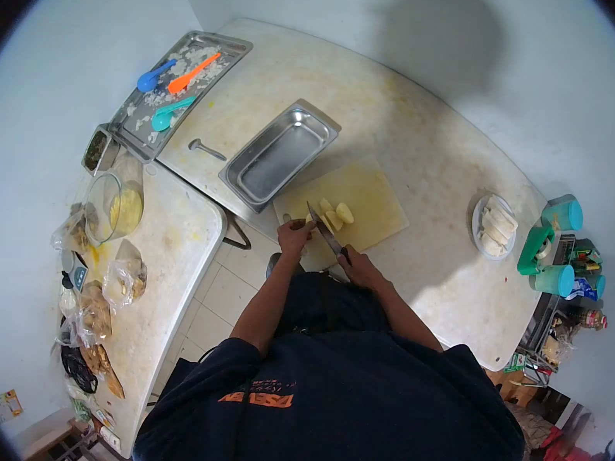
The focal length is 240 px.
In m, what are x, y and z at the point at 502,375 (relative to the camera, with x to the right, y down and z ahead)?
(1.522, 1.124, 1.125)

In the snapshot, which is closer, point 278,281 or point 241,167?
point 278,281

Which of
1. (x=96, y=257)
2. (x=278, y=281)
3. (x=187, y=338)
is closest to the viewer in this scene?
(x=278, y=281)

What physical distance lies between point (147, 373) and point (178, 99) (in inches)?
42.24

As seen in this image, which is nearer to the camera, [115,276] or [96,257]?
[115,276]

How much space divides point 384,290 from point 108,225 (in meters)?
0.971

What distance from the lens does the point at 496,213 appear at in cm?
61.1

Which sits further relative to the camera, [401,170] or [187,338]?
[187,338]

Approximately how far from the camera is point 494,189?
2.231 ft

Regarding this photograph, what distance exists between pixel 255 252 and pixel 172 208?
31.22 inches

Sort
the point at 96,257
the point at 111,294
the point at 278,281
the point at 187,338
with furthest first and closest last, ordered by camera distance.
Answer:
1. the point at 187,338
2. the point at 96,257
3. the point at 111,294
4. the point at 278,281

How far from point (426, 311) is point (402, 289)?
0.111 m

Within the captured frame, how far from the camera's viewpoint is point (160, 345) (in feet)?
2.176

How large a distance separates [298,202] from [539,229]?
992 mm

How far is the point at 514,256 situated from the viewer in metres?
0.650

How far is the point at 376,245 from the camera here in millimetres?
668

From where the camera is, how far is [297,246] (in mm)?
553

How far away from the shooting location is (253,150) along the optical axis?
680mm

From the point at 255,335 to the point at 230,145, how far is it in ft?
1.941

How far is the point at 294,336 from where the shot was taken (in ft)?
1.279

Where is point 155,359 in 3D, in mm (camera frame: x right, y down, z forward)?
(-569, 468, 656)

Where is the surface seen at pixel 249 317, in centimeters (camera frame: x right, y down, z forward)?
(-10.3, 15.2, 39.5)

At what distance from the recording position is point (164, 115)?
71.8 centimetres
